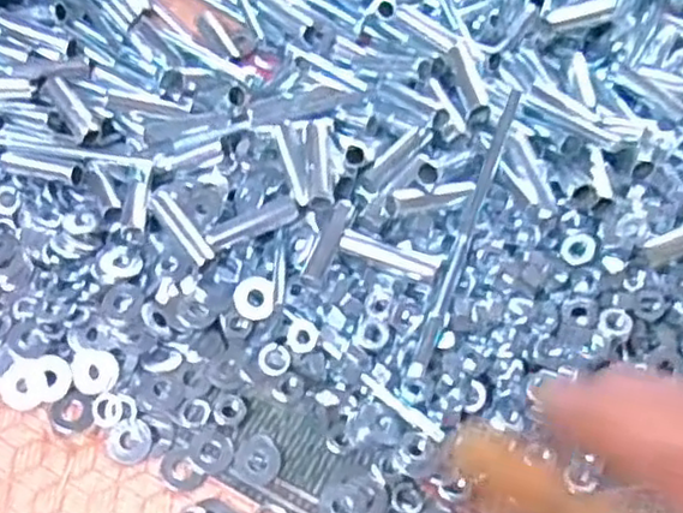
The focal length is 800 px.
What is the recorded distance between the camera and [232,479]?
32.2cm

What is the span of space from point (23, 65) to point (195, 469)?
0.246 meters

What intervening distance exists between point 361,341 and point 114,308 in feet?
0.364

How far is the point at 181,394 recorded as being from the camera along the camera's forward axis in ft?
1.116

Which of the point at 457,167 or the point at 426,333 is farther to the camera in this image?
the point at 457,167

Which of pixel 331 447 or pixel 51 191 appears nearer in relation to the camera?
pixel 331 447

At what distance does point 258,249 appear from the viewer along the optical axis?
36.6cm

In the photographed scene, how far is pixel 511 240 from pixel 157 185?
0.545 ft

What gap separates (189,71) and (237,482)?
22.0cm

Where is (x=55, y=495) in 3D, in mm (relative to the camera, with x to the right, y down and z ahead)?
(-116, 97, 310)

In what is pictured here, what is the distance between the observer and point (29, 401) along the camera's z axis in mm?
329

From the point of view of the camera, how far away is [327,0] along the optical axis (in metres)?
0.476

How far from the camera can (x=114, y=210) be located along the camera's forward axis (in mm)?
369

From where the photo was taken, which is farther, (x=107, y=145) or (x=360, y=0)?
(x=360, y=0)

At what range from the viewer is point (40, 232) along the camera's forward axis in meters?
0.371

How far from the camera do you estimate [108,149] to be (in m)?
0.397

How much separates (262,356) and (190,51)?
179 millimetres

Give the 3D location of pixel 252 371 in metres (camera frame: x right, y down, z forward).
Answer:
(-0.040, 0.051, 0.348)

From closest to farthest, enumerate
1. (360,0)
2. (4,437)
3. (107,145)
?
(4,437)
(107,145)
(360,0)

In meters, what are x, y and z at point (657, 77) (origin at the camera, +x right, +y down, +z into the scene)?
(0.162, -0.092, 0.442)

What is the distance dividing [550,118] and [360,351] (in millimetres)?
145

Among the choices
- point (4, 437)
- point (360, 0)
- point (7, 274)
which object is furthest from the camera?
point (360, 0)

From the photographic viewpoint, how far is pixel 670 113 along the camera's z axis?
16.89 inches
